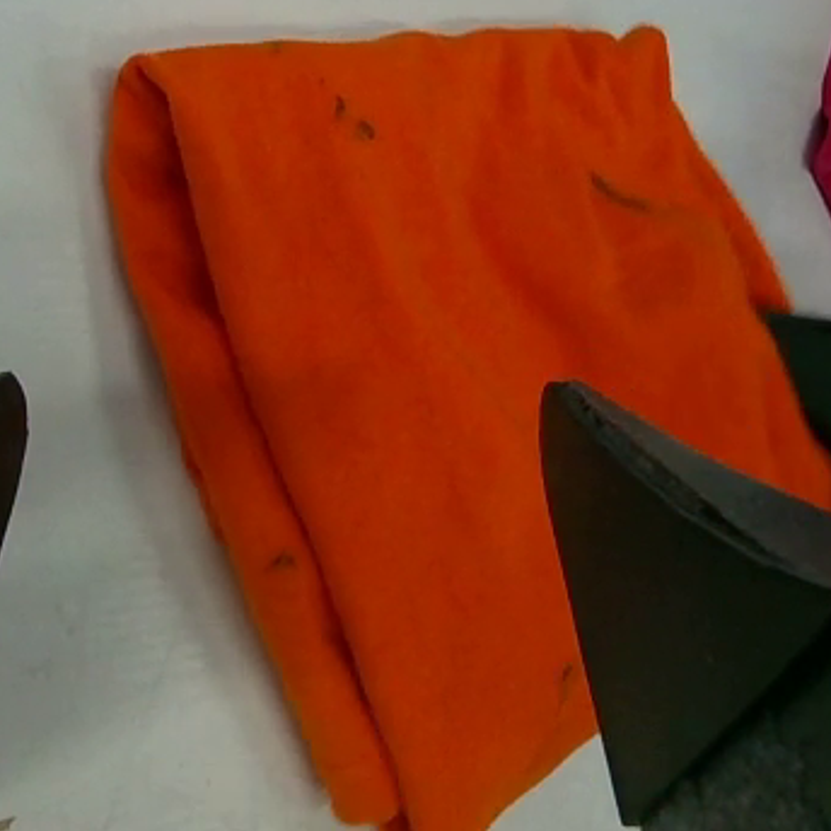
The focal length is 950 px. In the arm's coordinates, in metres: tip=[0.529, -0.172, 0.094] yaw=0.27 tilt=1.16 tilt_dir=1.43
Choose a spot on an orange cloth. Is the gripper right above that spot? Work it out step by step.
Orange cloth: at (382, 237)
Where the gripper would land: (65, 393)
Error right in the picture ≈ 0.062 m
Error up in the picture ≈ 0.037 m
Picture right, in the arm's axes = (cos(yaw), sin(yaw)) = (cos(0.27), sin(0.27)) = (0.964, 0.267)
Picture up, in the arm's axes = (-sin(yaw), cos(yaw)) = (-0.267, 0.964)
Move = error right × picture right + error up × picture up = 0.062 × (0.964, 0.267) + 0.037 × (-0.267, 0.964) = (0.050, 0.052) m
New position = tip + move = (0.529, -0.172) + (0.050, 0.052) = (0.579, -0.120) m
Length of the move = √(0.050² + 0.052²) = 0.072 m
Lined up (within 0.02 m)? 0.072 ≥ 0.02, so no
